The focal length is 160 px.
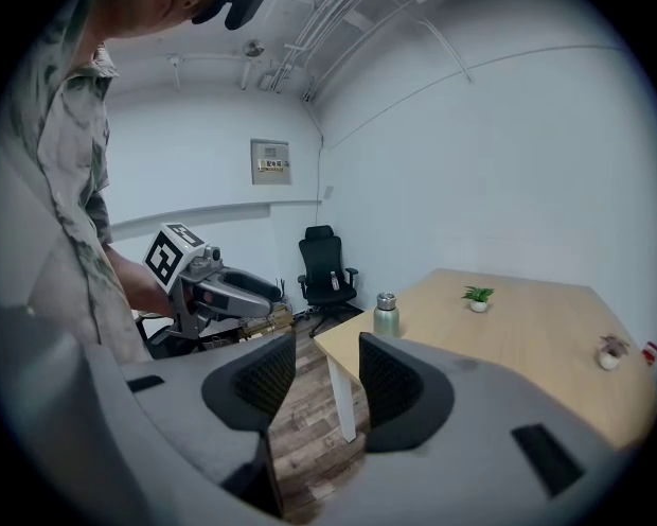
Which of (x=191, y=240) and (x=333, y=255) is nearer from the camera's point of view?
(x=191, y=240)

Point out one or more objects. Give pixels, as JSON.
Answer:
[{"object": "small potted plant", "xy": [475, 298]}]

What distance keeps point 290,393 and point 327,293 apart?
1118 mm

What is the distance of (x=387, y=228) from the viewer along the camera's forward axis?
1558mm

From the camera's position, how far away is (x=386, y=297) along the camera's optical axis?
1.514 feet

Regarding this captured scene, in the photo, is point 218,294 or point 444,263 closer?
point 218,294

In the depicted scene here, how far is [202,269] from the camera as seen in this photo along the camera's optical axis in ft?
0.606

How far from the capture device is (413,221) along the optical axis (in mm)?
1299

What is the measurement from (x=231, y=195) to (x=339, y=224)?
1.444 metres

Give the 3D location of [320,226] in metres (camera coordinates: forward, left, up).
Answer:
(2.226, 0.112, 0.518)

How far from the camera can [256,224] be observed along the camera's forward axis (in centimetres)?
195.4

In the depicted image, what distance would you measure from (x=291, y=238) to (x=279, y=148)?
4.144ft

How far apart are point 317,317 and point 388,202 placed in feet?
5.852

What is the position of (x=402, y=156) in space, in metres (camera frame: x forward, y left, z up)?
(1.224, -0.678, 0.968)

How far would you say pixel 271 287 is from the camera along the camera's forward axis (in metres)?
0.273

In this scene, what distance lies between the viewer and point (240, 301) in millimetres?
179

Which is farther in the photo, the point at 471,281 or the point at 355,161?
the point at 355,161

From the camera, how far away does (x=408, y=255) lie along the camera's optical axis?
1.414 m
